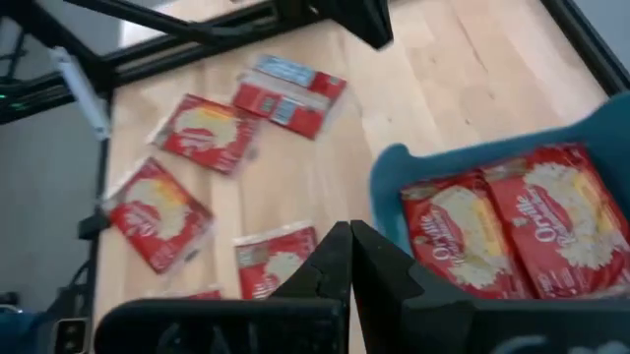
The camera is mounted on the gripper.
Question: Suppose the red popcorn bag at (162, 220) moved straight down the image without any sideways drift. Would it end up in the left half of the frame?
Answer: Yes.

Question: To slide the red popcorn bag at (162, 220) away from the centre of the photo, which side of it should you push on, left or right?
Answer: Right.

